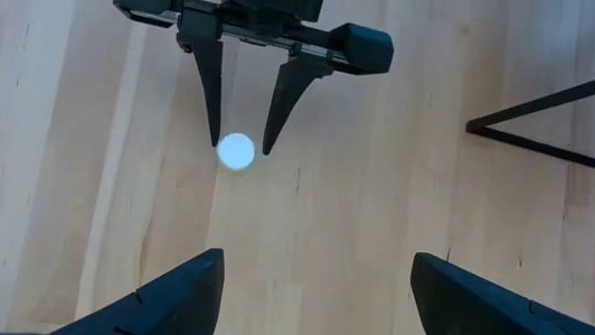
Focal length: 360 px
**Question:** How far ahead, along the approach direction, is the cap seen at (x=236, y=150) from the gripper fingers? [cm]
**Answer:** 17.1 centimetres along the approach axis.

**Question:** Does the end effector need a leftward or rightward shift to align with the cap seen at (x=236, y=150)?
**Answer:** Left, as far as I can tell.

